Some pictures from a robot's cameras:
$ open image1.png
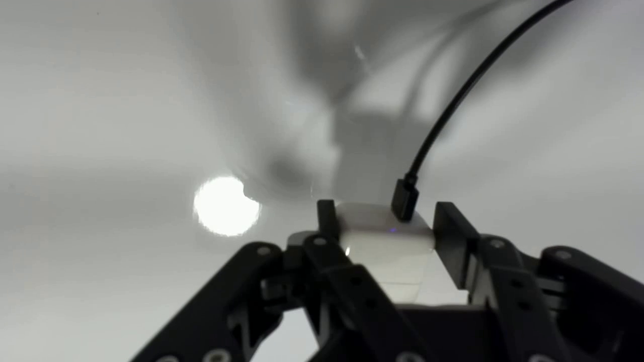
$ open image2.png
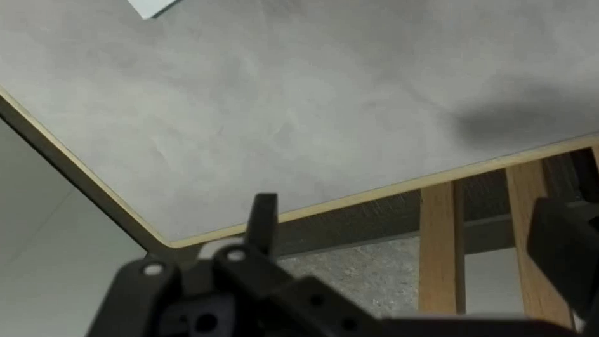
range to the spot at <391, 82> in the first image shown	7.4 inches
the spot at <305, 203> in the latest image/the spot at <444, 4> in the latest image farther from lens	the spot at <305, 203> in the latest image
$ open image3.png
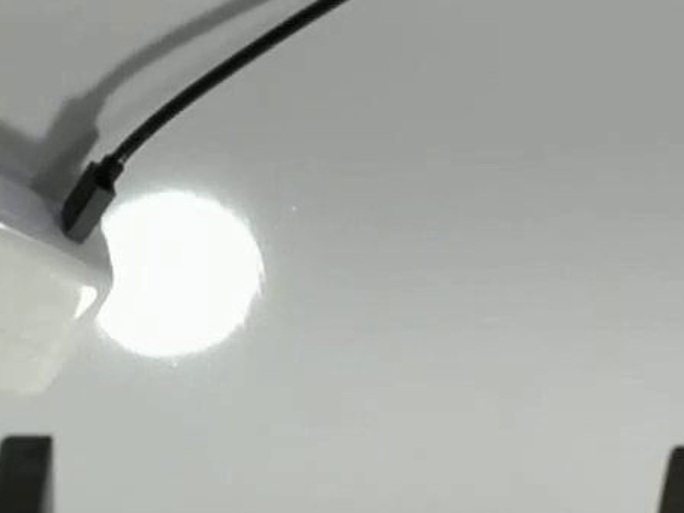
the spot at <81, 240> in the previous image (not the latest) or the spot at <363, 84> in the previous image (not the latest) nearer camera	the spot at <363, 84> in the previous image (not the latest)
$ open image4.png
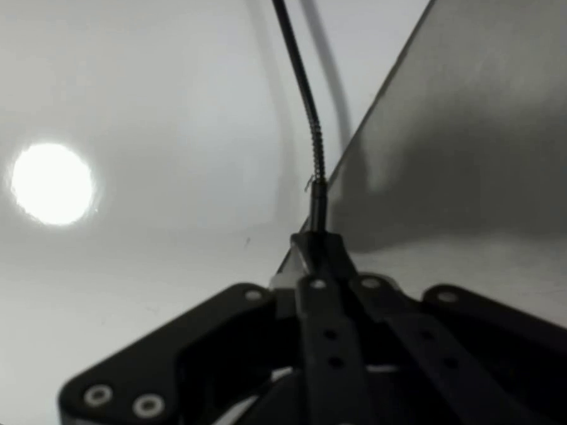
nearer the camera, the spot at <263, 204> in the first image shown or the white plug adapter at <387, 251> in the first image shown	the white plug adapter at <387, 251> in the first image shown
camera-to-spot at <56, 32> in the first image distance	6.7 inches
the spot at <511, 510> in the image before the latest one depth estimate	15.3 inches
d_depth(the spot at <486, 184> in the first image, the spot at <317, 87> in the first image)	1.3 inches
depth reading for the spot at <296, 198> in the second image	11.5 inches
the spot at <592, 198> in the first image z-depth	9.0 inches
